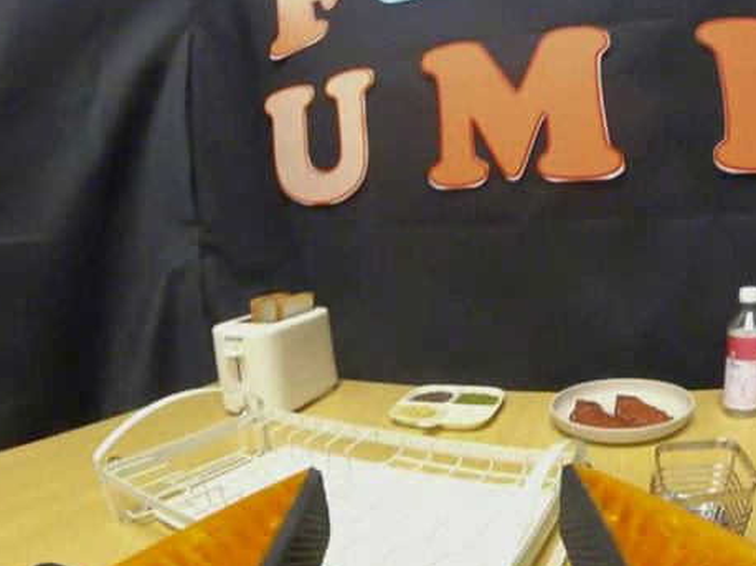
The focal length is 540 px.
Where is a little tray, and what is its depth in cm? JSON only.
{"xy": [446, 406], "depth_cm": 72.7}
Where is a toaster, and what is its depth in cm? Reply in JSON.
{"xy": [274, 357], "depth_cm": 72.2}
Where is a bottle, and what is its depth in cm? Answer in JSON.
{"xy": [746, 352], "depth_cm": 58.5}
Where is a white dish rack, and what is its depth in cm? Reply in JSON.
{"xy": [373, 497], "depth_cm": 48.8}
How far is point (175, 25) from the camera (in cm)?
123.0
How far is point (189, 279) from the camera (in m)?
1.159
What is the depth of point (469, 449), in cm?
47.8
